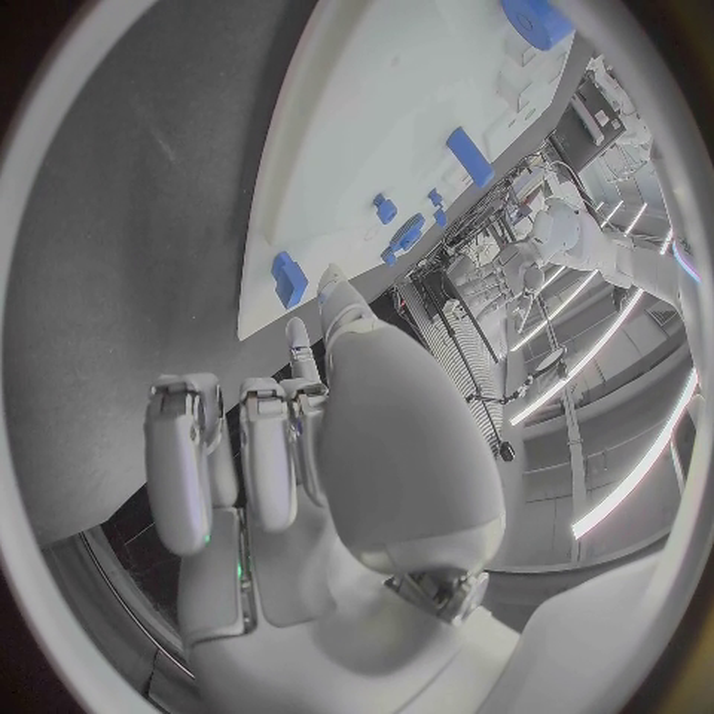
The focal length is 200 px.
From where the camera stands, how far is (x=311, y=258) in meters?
0.158

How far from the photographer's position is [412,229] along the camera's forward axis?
25.1 cm

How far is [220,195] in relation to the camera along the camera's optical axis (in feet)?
0.212

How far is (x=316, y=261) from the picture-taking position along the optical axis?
16.9cm

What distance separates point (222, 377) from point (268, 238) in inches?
7.71

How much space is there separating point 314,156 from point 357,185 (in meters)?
0.040

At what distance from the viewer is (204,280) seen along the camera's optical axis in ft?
0.309

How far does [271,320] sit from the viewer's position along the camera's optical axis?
0.203 meters

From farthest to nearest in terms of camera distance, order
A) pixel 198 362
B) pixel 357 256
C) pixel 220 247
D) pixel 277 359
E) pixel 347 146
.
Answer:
1. pixel 277 359
2. pixel 357 256
3. pixel 198 362
4. pixel 220 247
5. pixel 347 146

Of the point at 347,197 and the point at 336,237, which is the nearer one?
the point at 347,197

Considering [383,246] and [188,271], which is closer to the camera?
[188,271]

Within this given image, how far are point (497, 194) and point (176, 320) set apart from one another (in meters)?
0.869

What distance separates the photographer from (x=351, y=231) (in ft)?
0.547

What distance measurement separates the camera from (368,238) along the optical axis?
0.690 ft

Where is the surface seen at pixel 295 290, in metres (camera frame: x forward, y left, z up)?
(0.119, 0.034, 0.033)

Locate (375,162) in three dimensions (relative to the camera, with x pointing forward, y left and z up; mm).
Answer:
(85, -13, 80)

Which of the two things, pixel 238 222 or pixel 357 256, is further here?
pixel 357 256

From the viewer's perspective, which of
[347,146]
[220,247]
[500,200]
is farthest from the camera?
[500,200]

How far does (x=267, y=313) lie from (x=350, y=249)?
10.0 cm

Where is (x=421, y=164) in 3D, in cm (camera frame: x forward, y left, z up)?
(11.6, -5.2, 11.3)

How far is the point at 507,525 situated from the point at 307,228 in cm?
288.7

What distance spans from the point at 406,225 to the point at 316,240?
16.5 centimetres

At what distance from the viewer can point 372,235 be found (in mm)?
209
